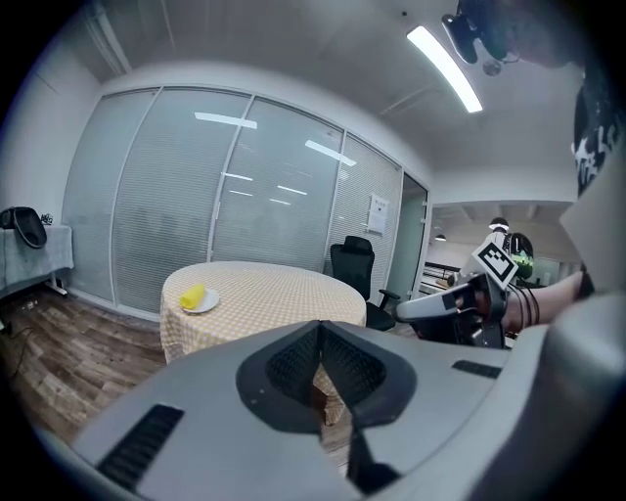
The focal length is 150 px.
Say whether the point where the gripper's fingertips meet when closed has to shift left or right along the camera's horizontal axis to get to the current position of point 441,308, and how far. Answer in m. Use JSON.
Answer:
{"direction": "right", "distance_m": 0.152}

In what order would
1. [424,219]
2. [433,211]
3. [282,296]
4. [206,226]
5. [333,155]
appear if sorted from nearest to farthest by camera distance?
1. [282,296]
2. [206,226]
3. [333,155]
4. [424,219]
5. [433,211]

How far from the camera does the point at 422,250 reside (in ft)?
7.524

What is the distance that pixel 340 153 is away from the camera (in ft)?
4.742

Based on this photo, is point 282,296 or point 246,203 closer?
point 282,296

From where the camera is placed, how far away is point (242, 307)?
422 millimetres

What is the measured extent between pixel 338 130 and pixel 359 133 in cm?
30.0

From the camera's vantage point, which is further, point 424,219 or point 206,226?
point 424,219

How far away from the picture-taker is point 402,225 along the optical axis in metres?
2.339

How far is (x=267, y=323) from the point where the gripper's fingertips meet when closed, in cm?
32.8

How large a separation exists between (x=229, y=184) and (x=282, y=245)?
706 millimetres

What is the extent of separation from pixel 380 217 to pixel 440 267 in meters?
1.960

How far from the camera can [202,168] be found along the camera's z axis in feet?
3.195

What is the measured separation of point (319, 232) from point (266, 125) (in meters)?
1.173

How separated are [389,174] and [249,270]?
2052 mm

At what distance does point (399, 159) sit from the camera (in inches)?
71.27

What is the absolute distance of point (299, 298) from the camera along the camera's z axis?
1.905 feet

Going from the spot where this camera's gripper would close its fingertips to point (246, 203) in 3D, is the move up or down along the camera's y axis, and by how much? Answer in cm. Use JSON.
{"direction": "up", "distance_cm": 45.9}

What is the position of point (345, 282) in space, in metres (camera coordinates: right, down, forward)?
(0.304, 0.306, 1.374)

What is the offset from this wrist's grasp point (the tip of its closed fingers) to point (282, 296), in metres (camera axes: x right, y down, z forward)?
(-0.138, 0.134, 0.473)

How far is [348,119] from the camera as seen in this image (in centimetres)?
142.3

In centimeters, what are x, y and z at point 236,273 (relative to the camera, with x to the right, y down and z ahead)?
(-42.9, 12.8, 75.6)

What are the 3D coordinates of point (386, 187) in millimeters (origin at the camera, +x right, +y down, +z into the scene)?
(969, -838, 1760)

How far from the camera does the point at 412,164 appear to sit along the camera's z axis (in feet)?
6.367

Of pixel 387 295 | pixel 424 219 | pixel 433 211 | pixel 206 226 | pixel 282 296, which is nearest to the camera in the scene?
pixel 282 296

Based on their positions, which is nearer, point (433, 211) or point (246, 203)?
point (246, 203)

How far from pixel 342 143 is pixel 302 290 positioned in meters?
1.626
